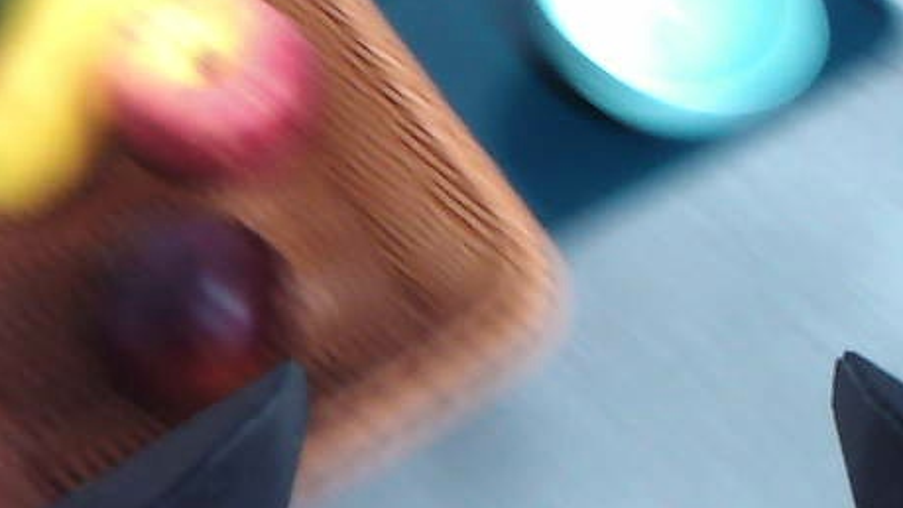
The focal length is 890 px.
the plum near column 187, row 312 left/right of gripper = Left
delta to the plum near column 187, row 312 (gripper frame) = Left: 113 mm, down: 59 mm, forward: 124 mm
